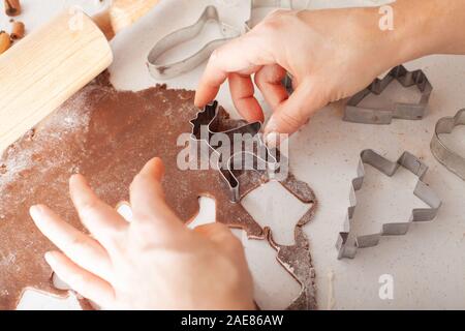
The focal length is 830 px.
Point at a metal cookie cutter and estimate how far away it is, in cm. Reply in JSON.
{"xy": [386, 229], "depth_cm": 43.3}
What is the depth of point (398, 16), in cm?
43.9
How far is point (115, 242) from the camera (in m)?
0.376
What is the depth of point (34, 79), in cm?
47.4
